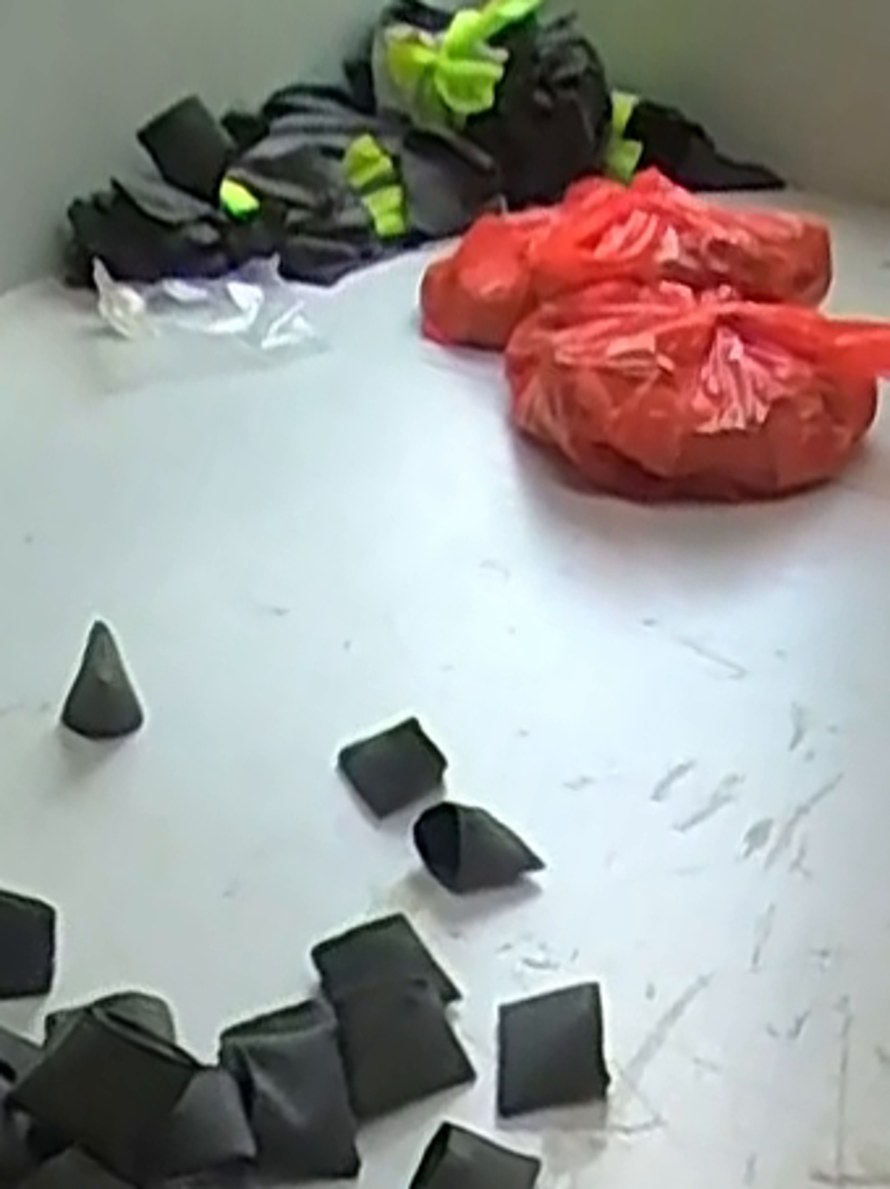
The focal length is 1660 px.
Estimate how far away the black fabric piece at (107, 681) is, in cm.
67.6
